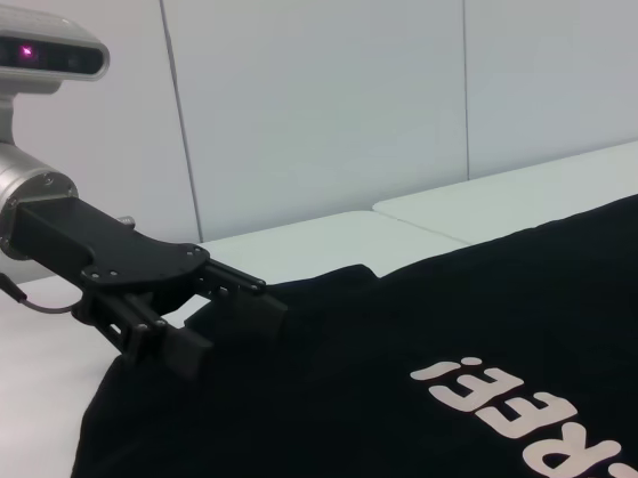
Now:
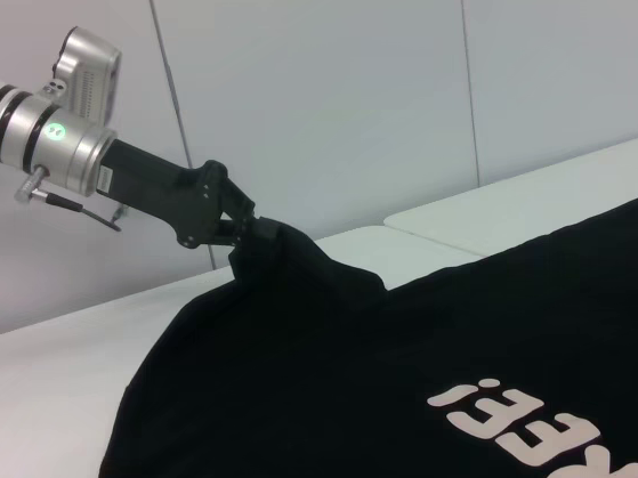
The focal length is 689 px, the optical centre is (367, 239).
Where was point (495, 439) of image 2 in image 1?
[476, 412]
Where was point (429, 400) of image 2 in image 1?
[412, 374]
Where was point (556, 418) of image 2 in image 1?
[535, 396]
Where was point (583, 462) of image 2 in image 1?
[560, 437]
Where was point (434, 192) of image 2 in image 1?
[424, 182]
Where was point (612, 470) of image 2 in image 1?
[587, 446]
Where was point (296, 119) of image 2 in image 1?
[292, 99]
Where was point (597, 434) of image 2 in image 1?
[574, 412]
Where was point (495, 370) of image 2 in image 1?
[478, 350]
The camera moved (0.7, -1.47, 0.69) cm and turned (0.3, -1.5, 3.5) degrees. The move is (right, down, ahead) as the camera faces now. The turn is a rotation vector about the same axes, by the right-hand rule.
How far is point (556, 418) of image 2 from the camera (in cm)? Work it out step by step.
In image 1: (535, 396)
Lens distortion: small
Corrected for the turn = (535, 396) rotated by (-0.3, 1.5, -3.5) degrees = (564, 390)
Shift in y = 390 - 418 = -28 px
Pixels from centre = 390 - 239 = 151 px
Depth = (focal length × move down - pixels from centre × move ahead) / shift = (689 × (-1.47) - 151 × 0.69) / (-28) = (-1012.83 - 104.19) / (-28) = -1117.02 / (-28) = 39.9 cm
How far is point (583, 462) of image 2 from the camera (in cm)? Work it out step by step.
In image 1: (560, 437)
Lens distortion: small
Corrected for the turn = (560, 437) rotated by (-0.3, 1.5, -3.5) degrees = (592, 430)
Shift in y = 430 - 462 = -32 px
Pixels from centre = 430 - 239 = 191 px
Depth = (focal length × move down - pixels from centre × move ahead) / shift = (689 × (-1.47) - 191 × 0.69) / (-32) = (-1012.83 - 131.79) / (-32) = -1144.62 / (-32) = 35.8 cm
